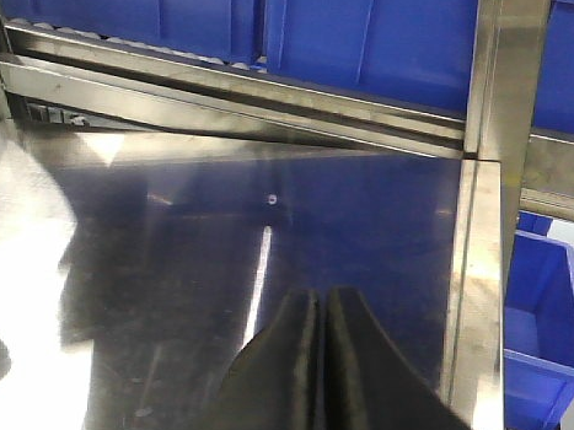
Would you say the steel post at pixel (x=507, y=28) sits under 200 mm away from the camera? Reply YES or NO.

NO.

Would you say the surface at (x=141, y=42) sits under 1800 mm away from the camera? Reply YES or NO.

YES.

Would you say the surface at (x=349, y=38) sits under 1500 mm away from the camera? Reply YES or NO.

YES.

Would you say the surface at (x=470, y=47) sits under 300 mm away from the camera? Reply YES or NO.

NO.

Would you say the surface at (x=563, y=273) sits under 3000 mm away from the camera? Reply YES or NO.

YES.

Would you say the surface at (x=148, y=414) sits under 600 mm away from the camera? Reply YES or NO.

YES.

